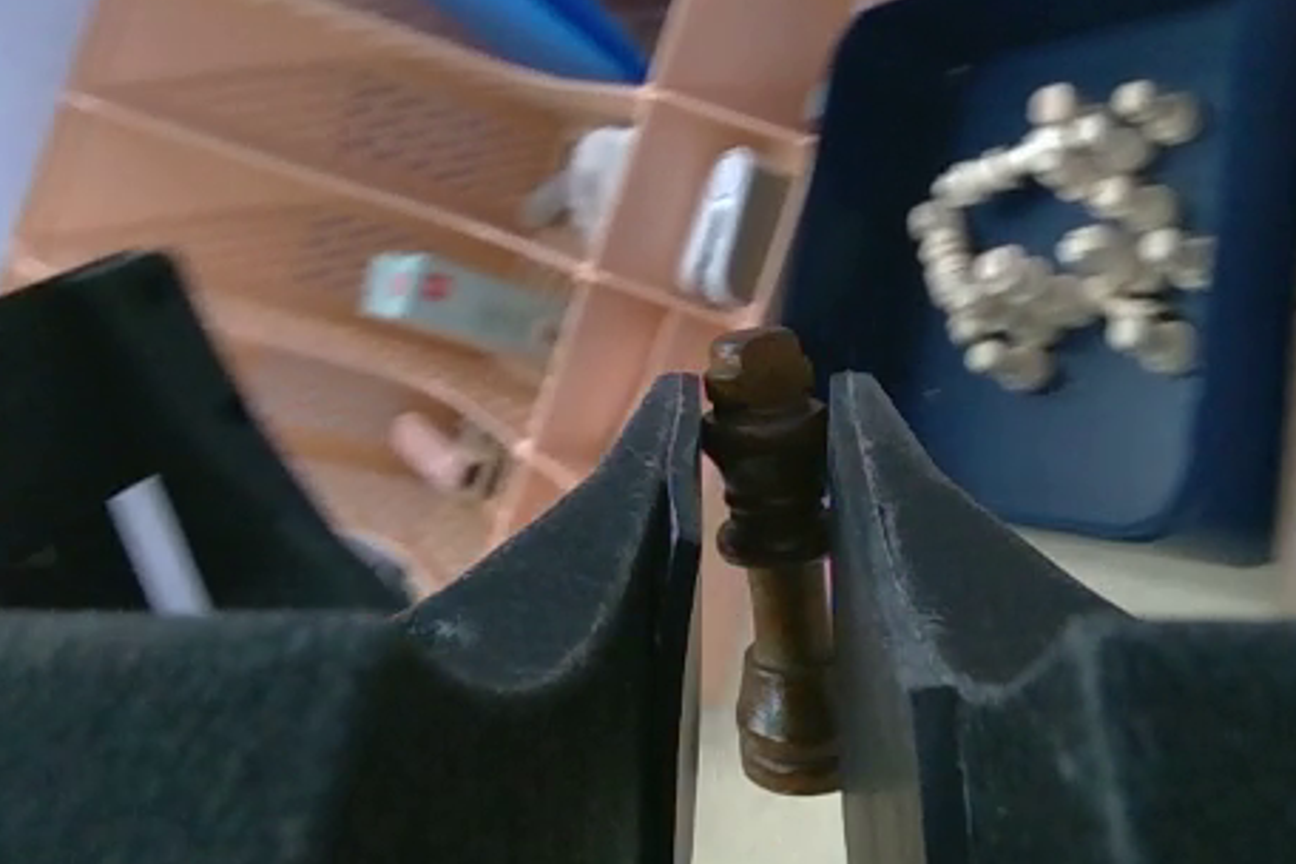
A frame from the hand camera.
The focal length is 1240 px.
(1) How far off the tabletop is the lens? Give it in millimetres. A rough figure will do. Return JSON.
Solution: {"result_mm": 327}
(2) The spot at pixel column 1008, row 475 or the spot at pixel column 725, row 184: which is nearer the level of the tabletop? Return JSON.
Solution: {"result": "spot at pixel column 1008, row 475"}
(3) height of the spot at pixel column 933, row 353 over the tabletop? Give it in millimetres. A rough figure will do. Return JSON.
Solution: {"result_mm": 0}
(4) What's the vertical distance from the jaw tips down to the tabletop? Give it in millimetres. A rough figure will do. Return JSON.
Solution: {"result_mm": 238}
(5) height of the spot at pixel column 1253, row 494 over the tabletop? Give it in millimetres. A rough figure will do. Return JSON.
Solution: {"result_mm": 32}
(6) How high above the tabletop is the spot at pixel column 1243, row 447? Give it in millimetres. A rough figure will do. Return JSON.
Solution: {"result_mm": 39}
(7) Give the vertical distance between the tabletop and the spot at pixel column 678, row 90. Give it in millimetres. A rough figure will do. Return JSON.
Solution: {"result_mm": 78}
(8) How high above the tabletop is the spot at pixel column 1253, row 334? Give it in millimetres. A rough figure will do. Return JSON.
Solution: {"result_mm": 41}
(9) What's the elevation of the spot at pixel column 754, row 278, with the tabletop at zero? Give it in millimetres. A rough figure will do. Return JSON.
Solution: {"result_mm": 37}
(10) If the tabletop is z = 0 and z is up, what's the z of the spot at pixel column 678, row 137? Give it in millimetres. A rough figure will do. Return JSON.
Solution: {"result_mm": 71}
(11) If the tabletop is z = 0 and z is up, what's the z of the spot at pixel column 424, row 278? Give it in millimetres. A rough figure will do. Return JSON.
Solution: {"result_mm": 110}
